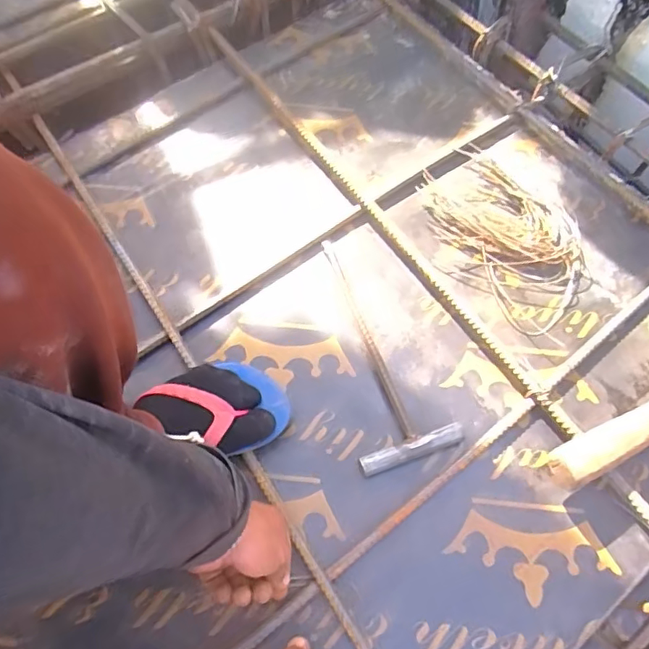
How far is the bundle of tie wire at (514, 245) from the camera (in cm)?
70.9
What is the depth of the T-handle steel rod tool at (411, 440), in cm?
64.3
